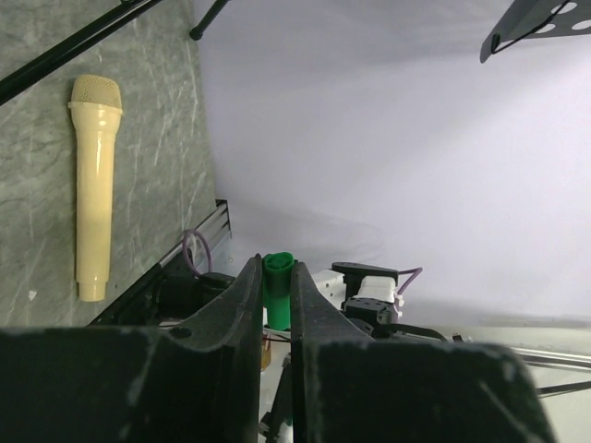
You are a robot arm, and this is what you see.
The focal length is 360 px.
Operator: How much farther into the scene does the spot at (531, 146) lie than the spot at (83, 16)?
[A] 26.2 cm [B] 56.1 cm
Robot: [A]
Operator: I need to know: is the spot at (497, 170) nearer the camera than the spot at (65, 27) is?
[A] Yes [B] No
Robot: [B]
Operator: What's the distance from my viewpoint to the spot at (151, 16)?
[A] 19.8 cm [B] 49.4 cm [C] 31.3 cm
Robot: [B]
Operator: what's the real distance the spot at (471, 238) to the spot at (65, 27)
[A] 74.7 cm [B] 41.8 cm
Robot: [A]
